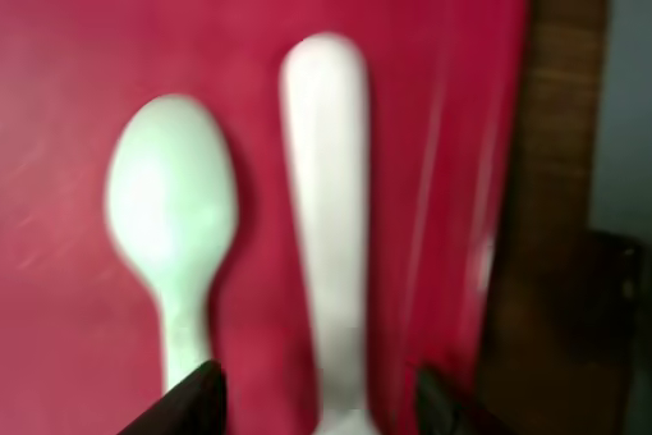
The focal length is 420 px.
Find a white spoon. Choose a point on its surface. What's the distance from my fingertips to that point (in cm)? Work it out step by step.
Where the fingertips would meet: at (318, 381), depth ~ 9.5 cm
White spoon: at (171, 210), depth ~ 11.2 cm
Ahead = object depth - fingertip depth = 11.2 - 9.5 = 1.7 cm
Right of the fingertips ~ -4.0 cm
Down from the fingertips ~ -4.0 cm
Straight-line distance = sqrt(ahead**2 + right**2 + down**2) = sqrt(1.7**2 + (-4.0)**2 + (-4.0)**2) = 5.9 cm
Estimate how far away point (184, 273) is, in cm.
11.5
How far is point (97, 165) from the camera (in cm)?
11.9
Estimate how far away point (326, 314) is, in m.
0.115
